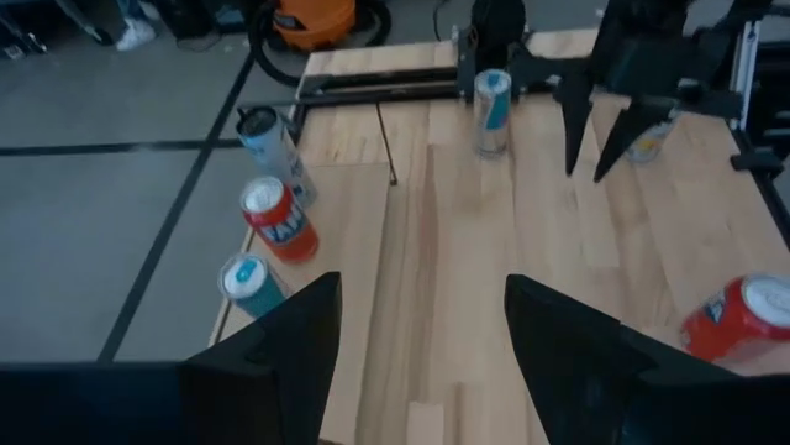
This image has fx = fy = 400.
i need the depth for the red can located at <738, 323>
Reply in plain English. Looking through the camera, the red can located at <738, 323> is about 374 millimetres away.
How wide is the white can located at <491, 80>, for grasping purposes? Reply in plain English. Side to side, the width of the white can located at <491, 80> is about 47 millimetres.
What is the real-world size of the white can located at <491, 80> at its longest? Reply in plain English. The length of the white can located at <491, 80> is about 138 millimetres.
